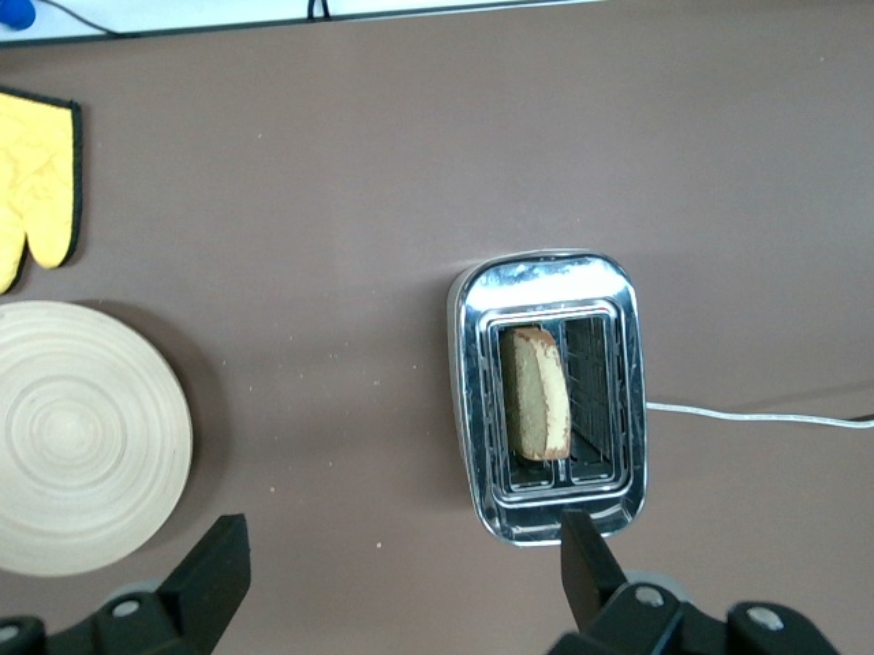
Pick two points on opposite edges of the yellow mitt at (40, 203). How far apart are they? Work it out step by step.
Actual span: about 17.7 cm
Opposite edges: (40, 97), (40, 264)
Span in the image = 264 - 97 = 167 px
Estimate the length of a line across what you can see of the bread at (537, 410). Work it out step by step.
Actual span: about 10.7 cm
Opposite edges: (529, 326), (542, 460)
Span in the image = sqrt((542 - 529)^2 + (460 - 326)^2) = 135 px
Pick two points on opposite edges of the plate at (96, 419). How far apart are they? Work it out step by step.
Actual span: about 29.2 cm
Opposite edges: (96, 311), (96, 568)
Span in the image = 568 - 311 = 257 px
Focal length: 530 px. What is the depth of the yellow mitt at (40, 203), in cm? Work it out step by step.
Distance from the camera = focal length * actual span / span in the image = 530 * 17.7 / 167 = 56.2 cm
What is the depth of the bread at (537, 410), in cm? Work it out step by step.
Distance from the camera = focal length * actual span / span in the image = 530 * 10.7 / 135 = 42.0 cm
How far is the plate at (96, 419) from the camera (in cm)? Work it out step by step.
Distance from the camera = focal length * actual span / span in the image = 530 * 29.2 / 257 = 60.2 cm
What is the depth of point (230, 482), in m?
0.617
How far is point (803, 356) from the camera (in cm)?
62.8
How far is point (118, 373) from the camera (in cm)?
58.4
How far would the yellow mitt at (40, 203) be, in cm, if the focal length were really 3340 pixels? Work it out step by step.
Distance from the camera = focal length * actual span / span in the image = 3340 * 17.7 / 167 = 354.0 cm
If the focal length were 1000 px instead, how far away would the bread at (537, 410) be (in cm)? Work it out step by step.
Distance from the camera = focal length * actual span / span in the image = 1000 * 10.7 / 135 = 79.3 cm
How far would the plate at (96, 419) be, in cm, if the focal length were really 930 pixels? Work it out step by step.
Distance from the camera = focal length * actual span / span in the image = 930 * 29.2 / 257 = 105.7 cm
